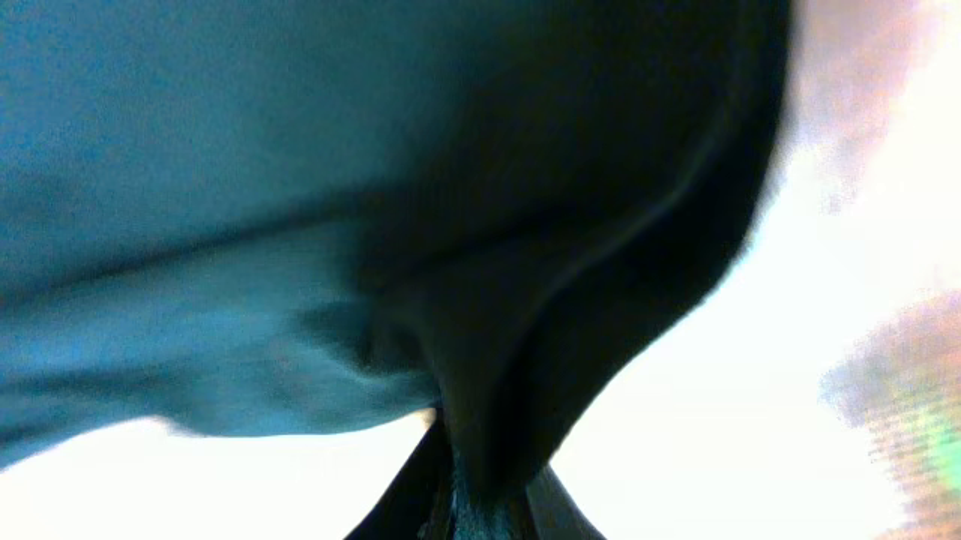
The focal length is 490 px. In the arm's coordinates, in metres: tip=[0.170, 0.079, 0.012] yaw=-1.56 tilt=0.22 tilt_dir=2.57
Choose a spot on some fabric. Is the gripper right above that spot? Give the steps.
Fabric: pixel (371, 210)
Where the gripper would land: (488, 359)
Error right in the picture ≈ -0.025 m
Error up in the picture ≈ 0.036 m
Picture right, in the arm's axes = (cos(yaw), sin(yaw)) = (cos(-1.56), sin(-1.56)) = (0.011, -1.000)
Picture up, in the arm's axes = (-sin(yaw), cos(yaw)) = (1.000, 0.011)
Move = error right × picture right + error up × picture up = -0.025 × (0.011, -1.000) + 0.036 × (1.000, 0.011) = (0.036, 0.025) m
New position = tip + move = (0.170, 0.079) + (0.036, 0.025) = (0.206, 0.104) m
Length of the move = √(0.036² + 0.025²) = 0.044 m
Lined up (within 0.02 m)? 0.044 ≥ 0.02, so no
